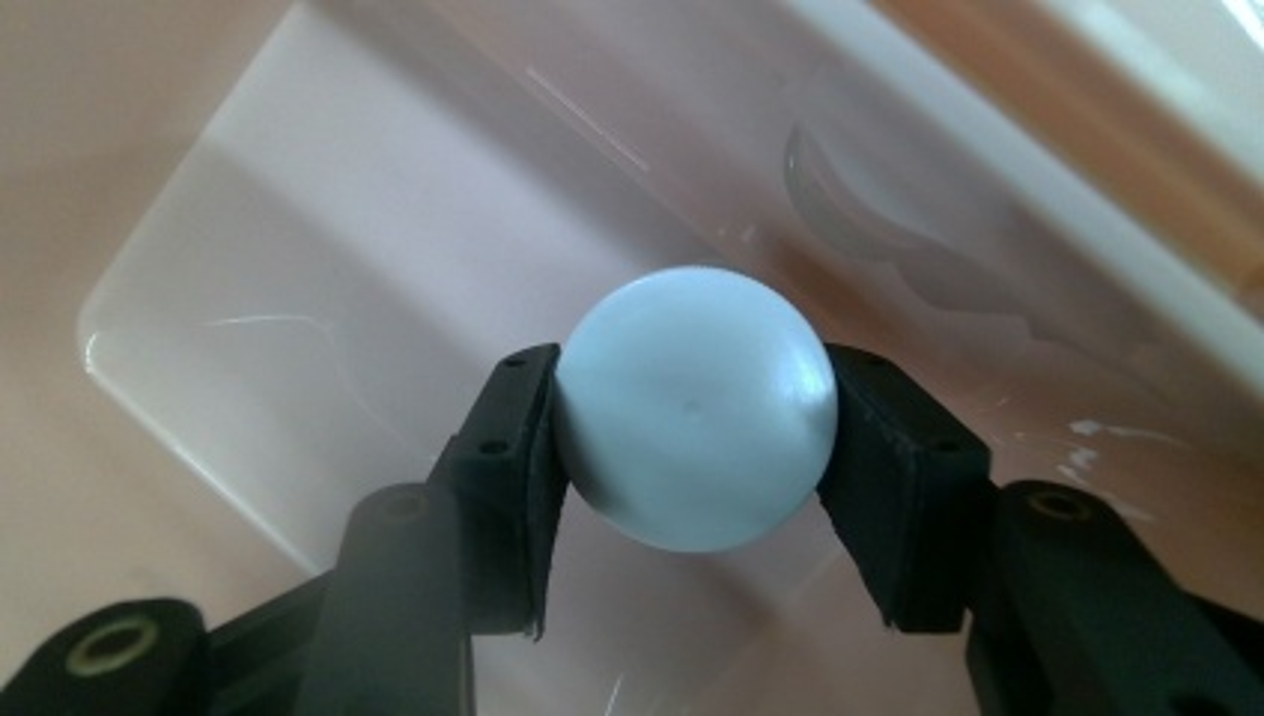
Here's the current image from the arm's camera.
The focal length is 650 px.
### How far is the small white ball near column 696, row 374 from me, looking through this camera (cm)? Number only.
8.9

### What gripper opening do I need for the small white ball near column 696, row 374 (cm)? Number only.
3.9

